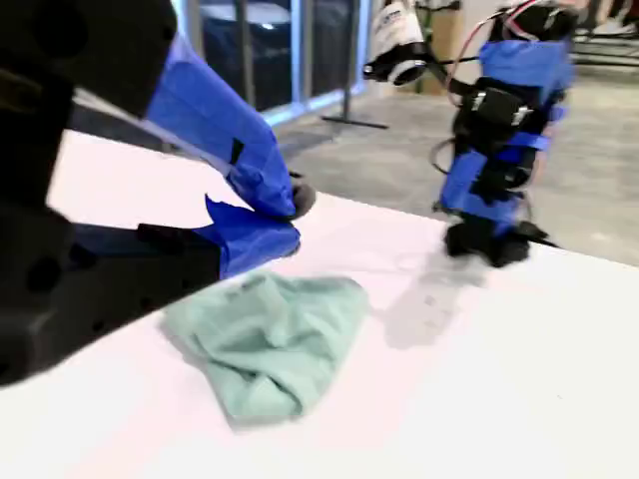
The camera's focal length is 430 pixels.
The depth at the spot at <494, 282> is 339 millimeters.
The distance separating the spot at <278, 84> and the spot at <590, 448> is roughly 2713 millimeters.
Seen from the camera, of the spot at <278, 84> and the spot at <581, 401> the further one is the spot at <278, 84>.
